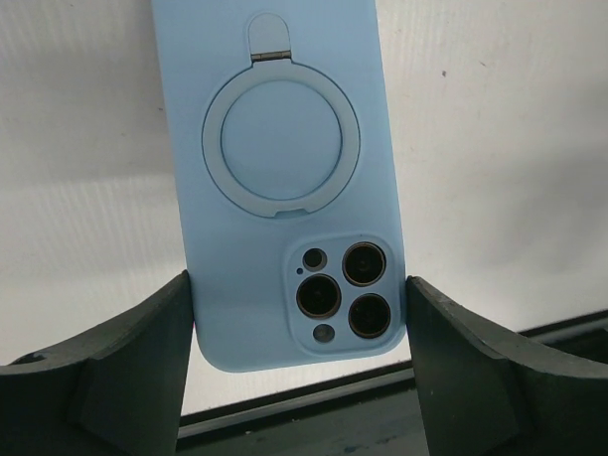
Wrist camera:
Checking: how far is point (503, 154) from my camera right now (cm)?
Its depth is about 24.5 cm.
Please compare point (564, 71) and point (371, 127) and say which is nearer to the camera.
Pretty sure it's point (371, 127).
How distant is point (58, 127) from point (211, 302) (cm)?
Looks like 10.6 cm.
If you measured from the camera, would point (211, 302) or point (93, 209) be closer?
Point (211, 302) is closest.
